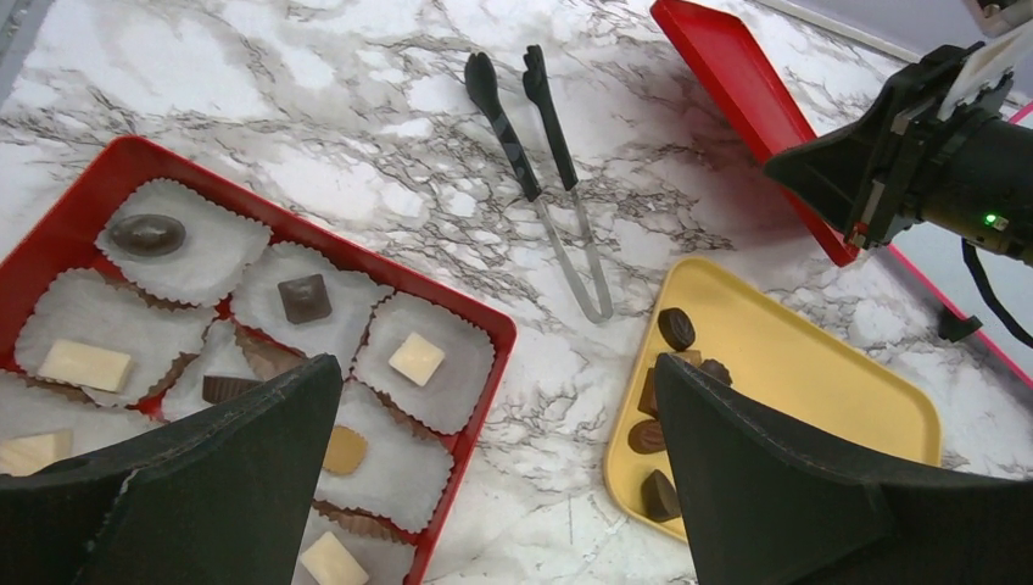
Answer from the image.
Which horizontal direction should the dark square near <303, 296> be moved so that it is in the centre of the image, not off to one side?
right
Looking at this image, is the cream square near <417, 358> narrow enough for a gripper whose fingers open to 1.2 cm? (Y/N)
N
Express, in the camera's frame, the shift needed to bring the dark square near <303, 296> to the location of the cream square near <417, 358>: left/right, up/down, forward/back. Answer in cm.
right: 6.8 cm, down: 4.0 cm and forward: 1.3 cm
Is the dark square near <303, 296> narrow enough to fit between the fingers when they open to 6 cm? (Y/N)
Y
